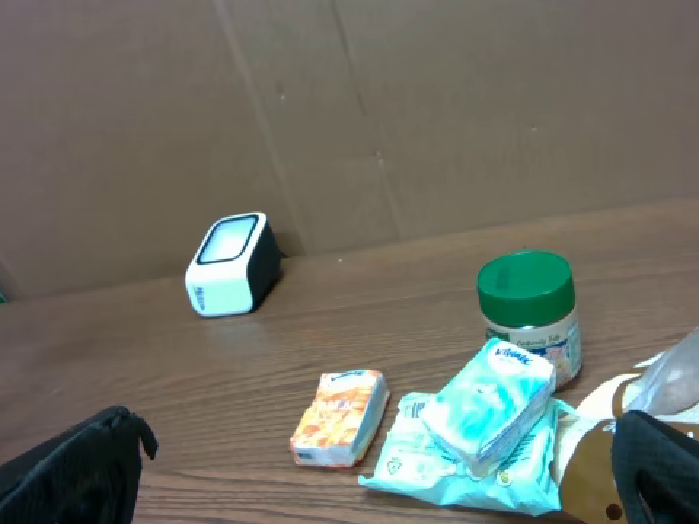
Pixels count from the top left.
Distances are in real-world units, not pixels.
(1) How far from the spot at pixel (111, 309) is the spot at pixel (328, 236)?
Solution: 13.9 in
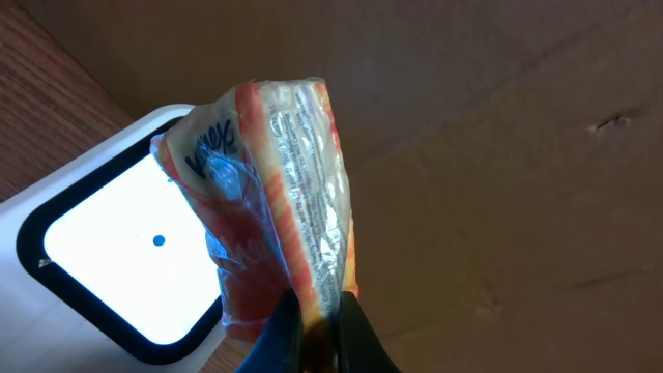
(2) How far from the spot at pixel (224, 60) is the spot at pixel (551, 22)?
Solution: 6.8 in
